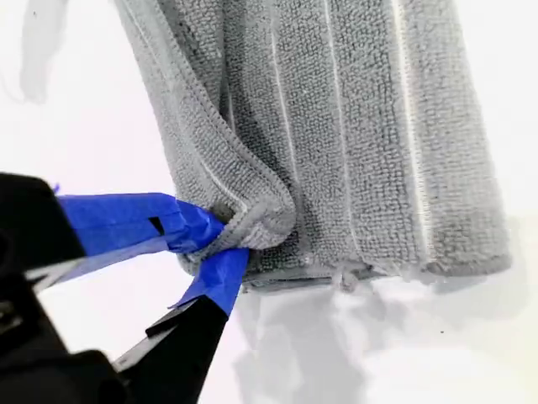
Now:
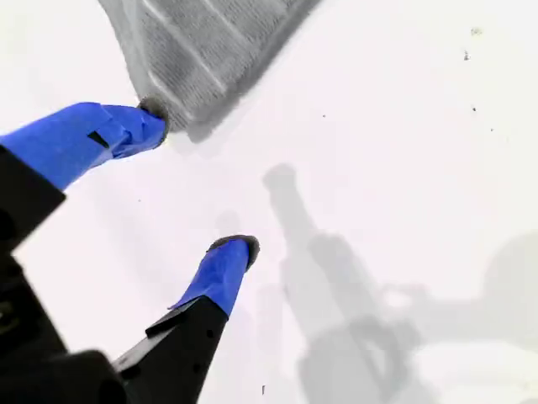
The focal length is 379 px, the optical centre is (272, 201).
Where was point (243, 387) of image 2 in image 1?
out of view
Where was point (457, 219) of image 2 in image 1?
out of view
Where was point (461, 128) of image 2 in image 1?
out of view
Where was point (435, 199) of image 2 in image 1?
out of view
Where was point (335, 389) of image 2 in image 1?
out of view
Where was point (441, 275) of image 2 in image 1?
out of view
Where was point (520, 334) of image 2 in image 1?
out of view
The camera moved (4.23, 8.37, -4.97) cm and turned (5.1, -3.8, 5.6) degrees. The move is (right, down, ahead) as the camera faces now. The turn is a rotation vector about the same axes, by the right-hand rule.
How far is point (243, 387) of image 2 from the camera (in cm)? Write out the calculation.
In image 1: out of view, so can't triangulate
Estimated depth ≈ 21.5 cm
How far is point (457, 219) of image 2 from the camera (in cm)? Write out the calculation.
In image 1: out of view, so can't triangulate
Estimated depth ≈ 16.3 cm
